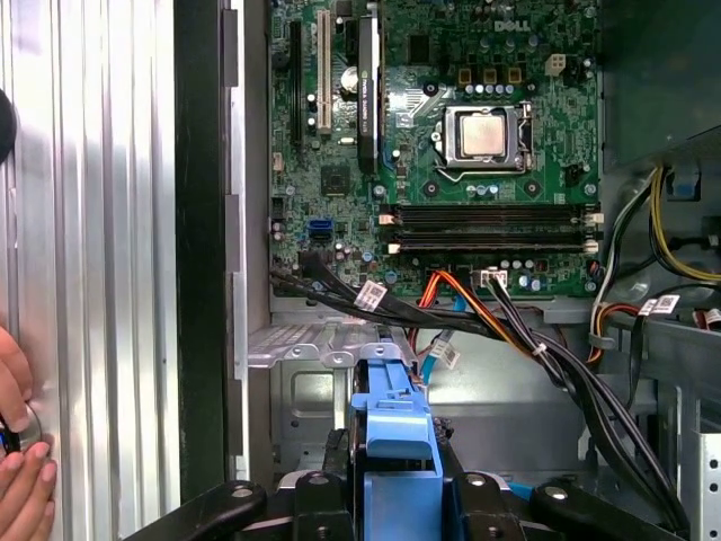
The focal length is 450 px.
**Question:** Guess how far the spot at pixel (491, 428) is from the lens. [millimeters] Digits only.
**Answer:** 350

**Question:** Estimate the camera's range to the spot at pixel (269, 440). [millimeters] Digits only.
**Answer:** 331

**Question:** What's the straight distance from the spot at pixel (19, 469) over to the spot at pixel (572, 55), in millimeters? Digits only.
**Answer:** 521

